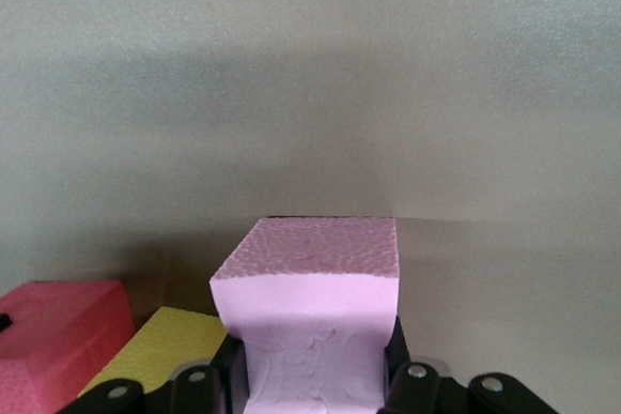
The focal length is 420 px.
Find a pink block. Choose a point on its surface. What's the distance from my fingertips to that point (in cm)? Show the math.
Where the fingertips would meet: at (317, 335), depth ≈ 16.4 cm
Pink block: at (307, 289), depth ≈ 12.3 cm
Forward = object depth − fingertip depth = 12.3 − 16.4 = -4.1 cm
Right of the fingertips ≈ 0.0 cm
Down from the fingertips ≈ -2.9 cm
Straight-line distance = √(forward² + right² + down²) = √((-4.1)² + 0.0² + (-2.9)²) = 5.0 cm
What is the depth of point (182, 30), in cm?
16.8
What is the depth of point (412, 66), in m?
0.160
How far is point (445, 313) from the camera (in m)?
0.191
